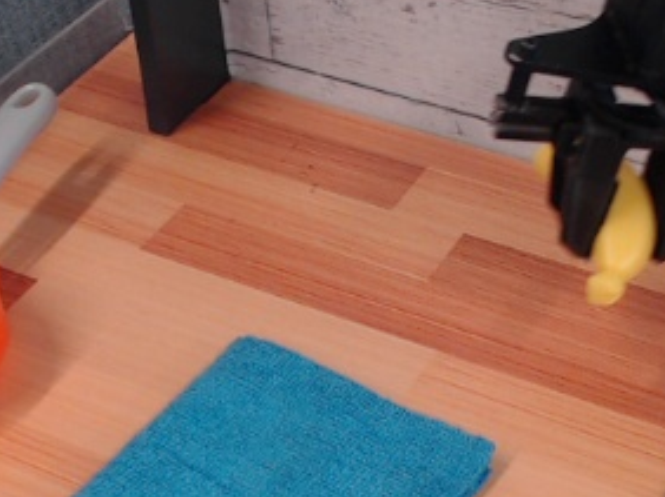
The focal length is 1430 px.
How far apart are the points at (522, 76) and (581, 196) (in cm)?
4.2
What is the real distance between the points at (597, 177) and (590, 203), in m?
0.010
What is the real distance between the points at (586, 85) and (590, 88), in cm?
0.2
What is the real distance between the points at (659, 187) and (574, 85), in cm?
5.2
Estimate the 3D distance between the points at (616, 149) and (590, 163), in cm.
0.9
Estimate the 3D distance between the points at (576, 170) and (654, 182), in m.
0.049
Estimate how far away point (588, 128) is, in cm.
41.7
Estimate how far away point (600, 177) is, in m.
0.429
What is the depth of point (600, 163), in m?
0.426
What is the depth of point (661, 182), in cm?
46.1
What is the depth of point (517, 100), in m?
0.419
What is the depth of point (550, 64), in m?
0.407
